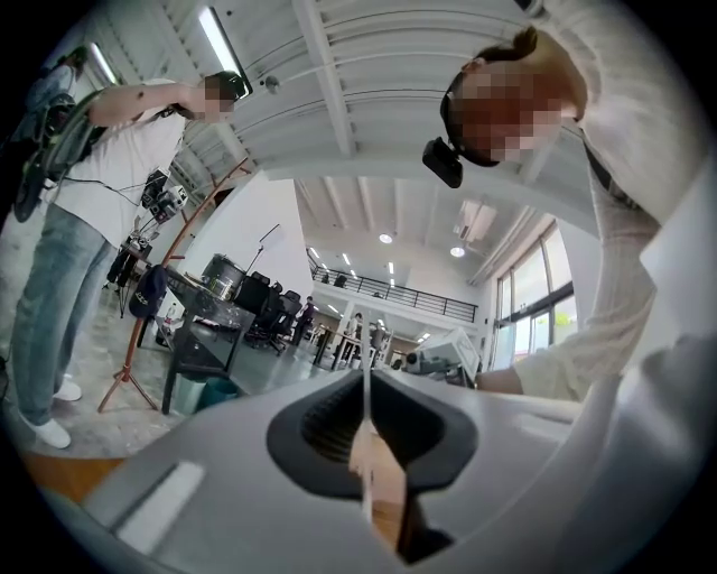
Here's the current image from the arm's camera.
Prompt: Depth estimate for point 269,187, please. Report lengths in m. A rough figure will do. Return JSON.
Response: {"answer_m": 2.46}

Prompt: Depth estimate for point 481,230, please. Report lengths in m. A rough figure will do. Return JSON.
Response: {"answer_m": 4.44}

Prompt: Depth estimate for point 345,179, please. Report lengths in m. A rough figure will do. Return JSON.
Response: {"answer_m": 5.04}

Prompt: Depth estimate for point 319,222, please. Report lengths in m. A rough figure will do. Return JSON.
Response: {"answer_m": 7.27}

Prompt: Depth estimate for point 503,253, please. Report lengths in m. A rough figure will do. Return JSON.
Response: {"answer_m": 4.32}

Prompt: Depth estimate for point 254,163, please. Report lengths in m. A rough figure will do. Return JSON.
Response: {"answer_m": 2.12}

